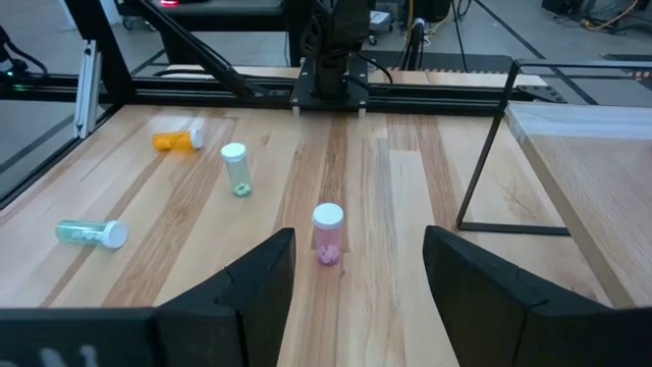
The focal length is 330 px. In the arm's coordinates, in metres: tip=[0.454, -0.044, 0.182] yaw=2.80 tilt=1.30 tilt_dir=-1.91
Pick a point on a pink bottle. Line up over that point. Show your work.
Pink bottle: at (326, 233)
Going straight down, the gripper lands: below the picture
Offset right in the picture ≈ -0.013 m
Offset up in the picture ≈ 0.129 m
Picture right, in the arm's axes = (cos(yaw), sin(yaw)) = (cos(2.80), sin(2.80)) = (-0.942, 0.335)
Picture up, in the arm's axes = (-sin(yaw), cos(yaw)) = (-0.335, -0.942)
Move = offset right · picture right + offset up · picture up = -0.013 · (-0.942, 0.335) + 0.129 · (-0.335, -0.942) = (-0.031, -0.126) m
New position = tip + move = (0.454, -0.044) + (-0.031, -0.126) = (0.423, -0.170) m
Distance to move = √((-0.031)² + (-0.126)²) = 0.130 m
Lined up to begin with (within 0.02 m)? 0.130 ≥ 0.02, so no
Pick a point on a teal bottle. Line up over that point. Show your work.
Teal bottle: at (236, 168)
Going straight down, the gripper lands: below the picture
Offset right in the picture ≈ -0.115 m
Offset up in the picture ≈ 0.229 m
Picture right, in the arm's axes = (cos(yaw), sin(yaw)) = (cos(2.80), sin(2.80)) = (-0.942, 0.335)
Picture up, in the arm's axes = (-sin(yaw), cos(yaw)) = (-0.335, -0.942)
Move = offset right · picture right + offset up · picture up = -0.115 · (-0.942, 0.335) + 0.229 · (-0.335, -0.942) = (0.032, -0.254) m
New position = tip + move = (0.454, -0.044) + (0.032, -0.254) = (0.486, -0.298) m
Distance to move = √(0.032² + (-0.254)²) = 0.256 m
Lined up to begin with (within 0.02 m)? 0.256 ≥ 0.02, so no
